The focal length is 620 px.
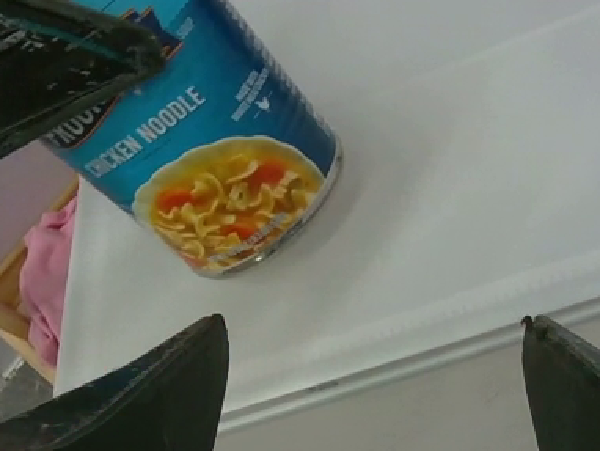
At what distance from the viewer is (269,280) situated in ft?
0.85

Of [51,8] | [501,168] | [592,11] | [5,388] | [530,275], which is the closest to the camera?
[51,8]

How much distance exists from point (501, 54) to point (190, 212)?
160 mm

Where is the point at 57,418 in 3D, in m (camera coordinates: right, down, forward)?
(-0.034, 0.027, 0.090)

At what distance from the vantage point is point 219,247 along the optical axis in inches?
9.31

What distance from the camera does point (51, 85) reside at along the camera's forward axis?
0.18 meters

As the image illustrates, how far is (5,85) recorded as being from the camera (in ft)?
0.58

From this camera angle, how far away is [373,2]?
1.106ft

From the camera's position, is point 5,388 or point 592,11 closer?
point 592,11

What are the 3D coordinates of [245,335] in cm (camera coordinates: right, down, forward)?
(-2.1, 4.4, 24.9)

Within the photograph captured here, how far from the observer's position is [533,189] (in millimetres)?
231

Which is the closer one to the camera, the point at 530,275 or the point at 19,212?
the point at 530,275

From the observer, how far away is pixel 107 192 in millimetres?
224

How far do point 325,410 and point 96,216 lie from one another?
166mm

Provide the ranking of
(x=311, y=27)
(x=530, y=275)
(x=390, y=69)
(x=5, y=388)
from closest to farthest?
(x=530, y=275) → (x=390, y=69) → (x=311, y=27) → (x=5, y=388)

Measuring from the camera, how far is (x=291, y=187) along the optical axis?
0.23 metres

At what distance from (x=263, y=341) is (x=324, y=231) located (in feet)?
0.17

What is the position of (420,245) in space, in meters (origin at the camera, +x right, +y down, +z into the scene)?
(0.047, 0.008, 0.238)

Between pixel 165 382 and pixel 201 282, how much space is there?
0.548 feet

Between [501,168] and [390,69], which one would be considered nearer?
[501,168]

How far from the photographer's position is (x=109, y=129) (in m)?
0.20

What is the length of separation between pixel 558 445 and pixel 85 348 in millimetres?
223

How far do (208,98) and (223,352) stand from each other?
0.298 feet
